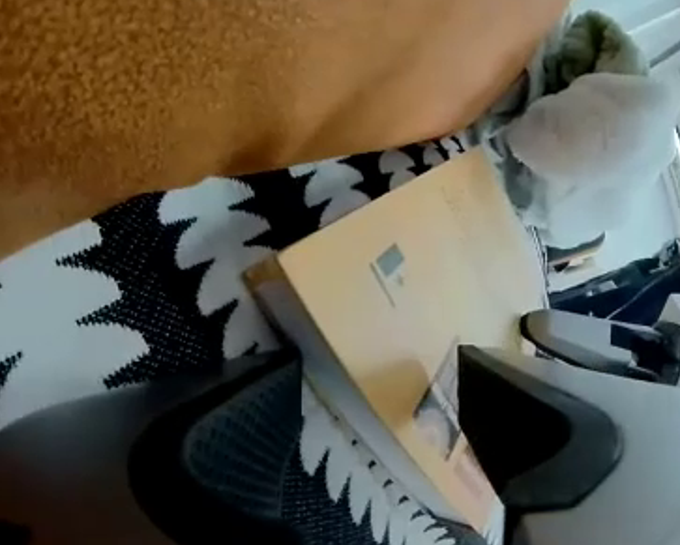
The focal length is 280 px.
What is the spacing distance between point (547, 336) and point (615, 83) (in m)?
0.236

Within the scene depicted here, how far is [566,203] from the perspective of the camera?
28.3cm

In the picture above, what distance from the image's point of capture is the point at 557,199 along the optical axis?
28.5 centimetres

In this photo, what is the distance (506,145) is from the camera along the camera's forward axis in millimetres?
260

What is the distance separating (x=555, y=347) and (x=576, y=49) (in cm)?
31.3

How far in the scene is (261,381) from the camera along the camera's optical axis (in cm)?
7.8

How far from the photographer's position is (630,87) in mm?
134

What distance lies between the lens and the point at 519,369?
69 millimetres

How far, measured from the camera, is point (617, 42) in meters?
0.145

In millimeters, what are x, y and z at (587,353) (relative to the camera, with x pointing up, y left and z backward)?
(-61, -157, -145)

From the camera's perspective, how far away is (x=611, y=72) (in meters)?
0.163

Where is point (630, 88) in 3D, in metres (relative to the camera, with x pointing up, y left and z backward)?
(0.150, -0.252, -0.135)

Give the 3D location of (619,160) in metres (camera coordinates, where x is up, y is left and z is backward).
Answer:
(0.098, -0.268, -0.180)

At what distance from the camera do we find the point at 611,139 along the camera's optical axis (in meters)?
0.168
